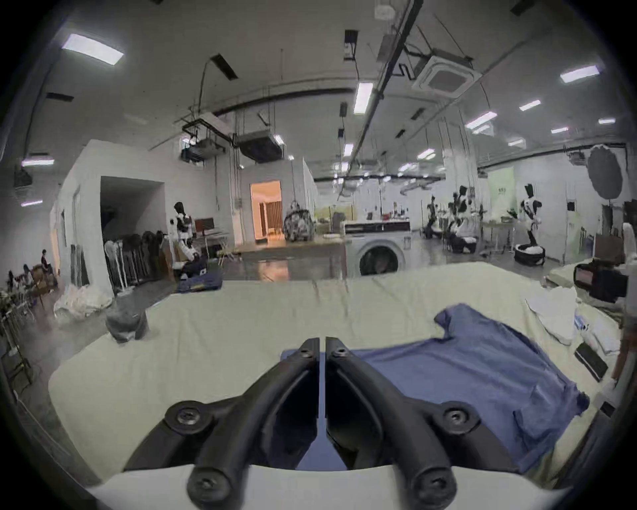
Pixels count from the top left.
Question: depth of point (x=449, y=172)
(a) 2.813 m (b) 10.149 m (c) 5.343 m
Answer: (c) 5.343 m

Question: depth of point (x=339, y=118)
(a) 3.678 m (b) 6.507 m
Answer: (b) 6.507 m

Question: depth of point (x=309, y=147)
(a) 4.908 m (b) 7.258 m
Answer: (b) 7.258 m

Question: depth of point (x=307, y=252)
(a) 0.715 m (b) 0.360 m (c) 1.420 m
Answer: (c) 1.420 m

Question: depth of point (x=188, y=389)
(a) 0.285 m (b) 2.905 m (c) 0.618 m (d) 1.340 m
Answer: (a) 0.285 m

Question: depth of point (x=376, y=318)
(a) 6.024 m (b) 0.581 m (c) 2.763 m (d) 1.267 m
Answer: (b) 0.581 m

